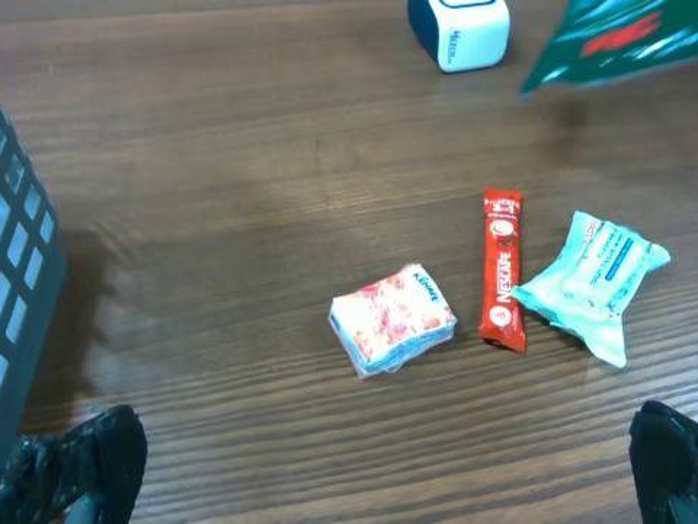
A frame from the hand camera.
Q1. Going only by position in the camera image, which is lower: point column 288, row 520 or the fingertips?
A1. point column 288, row 520

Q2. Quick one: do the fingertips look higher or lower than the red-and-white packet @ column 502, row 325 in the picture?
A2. lower

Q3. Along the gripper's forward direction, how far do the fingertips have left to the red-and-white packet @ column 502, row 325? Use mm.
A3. 201 millimeters

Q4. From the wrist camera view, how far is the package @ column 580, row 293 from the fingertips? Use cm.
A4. 26.0 centimeters

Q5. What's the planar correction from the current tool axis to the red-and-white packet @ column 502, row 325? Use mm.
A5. 77 millimeters to the right, 108 millimeters down

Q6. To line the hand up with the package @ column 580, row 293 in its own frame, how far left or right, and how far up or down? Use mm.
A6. 130 millimeters to the right, 87 millimeters down

